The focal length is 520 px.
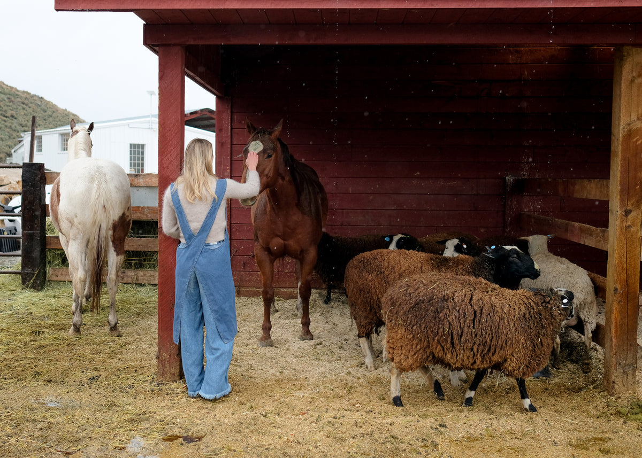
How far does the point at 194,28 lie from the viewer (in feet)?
15.0

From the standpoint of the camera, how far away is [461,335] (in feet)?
13.0

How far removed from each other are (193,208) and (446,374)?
2907mm

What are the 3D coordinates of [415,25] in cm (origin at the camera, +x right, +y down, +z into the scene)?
(82, -177, 449)

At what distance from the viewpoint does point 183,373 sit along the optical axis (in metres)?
4.84

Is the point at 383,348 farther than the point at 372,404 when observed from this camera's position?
Yes

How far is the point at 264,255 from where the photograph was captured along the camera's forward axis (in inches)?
249

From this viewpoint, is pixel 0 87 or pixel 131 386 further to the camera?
pixel 0 87

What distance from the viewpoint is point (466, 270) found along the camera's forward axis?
5.15 metres

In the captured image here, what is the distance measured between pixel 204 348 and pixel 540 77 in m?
6.53

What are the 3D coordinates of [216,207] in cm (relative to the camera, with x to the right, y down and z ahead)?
(-86, -18, 428)

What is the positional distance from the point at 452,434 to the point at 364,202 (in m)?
5.07

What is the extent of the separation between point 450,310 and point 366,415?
3.46ft

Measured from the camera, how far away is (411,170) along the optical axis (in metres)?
8.35

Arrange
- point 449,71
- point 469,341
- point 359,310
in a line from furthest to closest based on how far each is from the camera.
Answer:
1. point 449,71
2. point 359,310
3. point 469,341

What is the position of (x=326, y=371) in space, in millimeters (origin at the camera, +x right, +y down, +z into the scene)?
(56, 1422, 5180)

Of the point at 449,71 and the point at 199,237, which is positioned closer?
the point at 199,237

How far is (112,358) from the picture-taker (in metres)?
5.43

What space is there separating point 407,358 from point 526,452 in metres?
1.03

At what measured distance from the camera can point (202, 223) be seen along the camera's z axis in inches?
168

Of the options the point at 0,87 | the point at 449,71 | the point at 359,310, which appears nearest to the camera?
the point at 359,310

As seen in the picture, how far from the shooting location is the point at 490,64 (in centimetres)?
813

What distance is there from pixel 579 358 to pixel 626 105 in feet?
8.69
